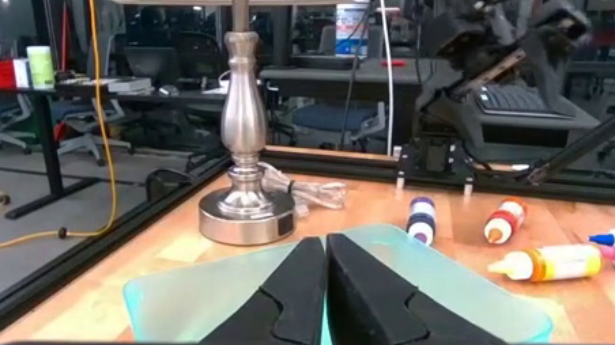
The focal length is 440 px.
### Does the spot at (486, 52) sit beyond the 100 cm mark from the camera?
No.

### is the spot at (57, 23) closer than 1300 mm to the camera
No.

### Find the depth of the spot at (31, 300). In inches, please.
Roughly 15.1 in.

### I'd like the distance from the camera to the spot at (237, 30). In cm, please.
50.2 cm or so.

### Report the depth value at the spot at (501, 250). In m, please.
Estimated at 0.523 m.

